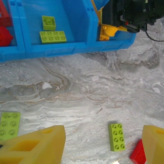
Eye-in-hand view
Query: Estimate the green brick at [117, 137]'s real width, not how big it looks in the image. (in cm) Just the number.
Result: 3.5
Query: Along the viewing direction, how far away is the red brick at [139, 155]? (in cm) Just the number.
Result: 33.6
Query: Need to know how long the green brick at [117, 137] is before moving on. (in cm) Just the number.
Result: 6.3
